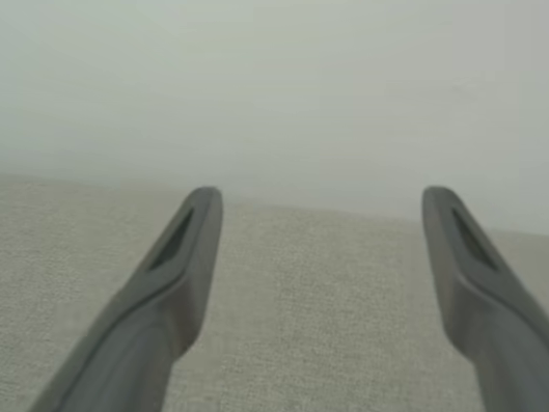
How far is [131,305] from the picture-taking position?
0.266ft

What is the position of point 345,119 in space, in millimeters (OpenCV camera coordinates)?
(87, -107, 617)

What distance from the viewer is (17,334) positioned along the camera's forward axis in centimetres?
32.8

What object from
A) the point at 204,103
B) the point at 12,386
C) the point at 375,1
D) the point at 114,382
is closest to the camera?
the point at 114,382

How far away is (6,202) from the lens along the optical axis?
0.481m

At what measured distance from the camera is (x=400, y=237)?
0.442 meters

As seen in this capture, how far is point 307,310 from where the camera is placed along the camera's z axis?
347mm

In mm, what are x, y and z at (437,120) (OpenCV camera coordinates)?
(196, -103, 592)

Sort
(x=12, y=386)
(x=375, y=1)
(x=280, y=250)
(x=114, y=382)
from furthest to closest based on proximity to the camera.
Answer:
(x=375, y=1), (x=280, y=250), (x=12, y=386), (x=114, y=382)

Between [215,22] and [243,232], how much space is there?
0.285 metres

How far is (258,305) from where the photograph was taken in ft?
1.151

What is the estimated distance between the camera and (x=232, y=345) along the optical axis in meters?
0.320

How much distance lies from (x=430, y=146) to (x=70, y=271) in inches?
16.77

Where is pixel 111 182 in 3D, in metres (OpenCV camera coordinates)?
(-0.230, -0.035, 0.740)

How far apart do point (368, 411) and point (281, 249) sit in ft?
0.530

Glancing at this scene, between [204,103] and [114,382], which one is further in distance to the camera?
[204,103]

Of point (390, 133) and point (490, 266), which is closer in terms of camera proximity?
point (490, 266)

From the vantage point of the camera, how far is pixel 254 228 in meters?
0.448

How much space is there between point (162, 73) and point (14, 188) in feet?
0.742

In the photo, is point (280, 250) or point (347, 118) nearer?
point (280, 250)

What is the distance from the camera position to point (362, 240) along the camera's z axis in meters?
0.435

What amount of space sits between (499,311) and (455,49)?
1.751 ft

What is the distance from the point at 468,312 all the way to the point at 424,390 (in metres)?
0.231
